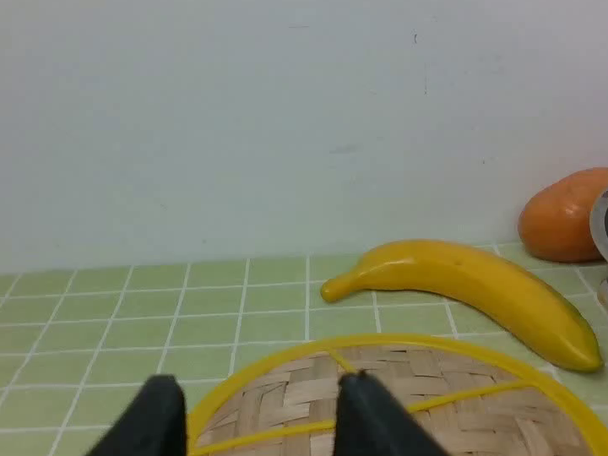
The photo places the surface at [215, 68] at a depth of fifty centimetres.
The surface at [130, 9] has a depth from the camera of forty-eight centimetres.
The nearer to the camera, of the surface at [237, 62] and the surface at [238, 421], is the surface at [238, 421].
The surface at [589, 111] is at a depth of fifty-two centimetres.
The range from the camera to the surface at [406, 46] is fifty centimetres.
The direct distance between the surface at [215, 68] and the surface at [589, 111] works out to twenty-five centimetres.
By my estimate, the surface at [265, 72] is fifty centimetres from the camera.
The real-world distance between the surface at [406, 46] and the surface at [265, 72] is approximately nine centimetres.
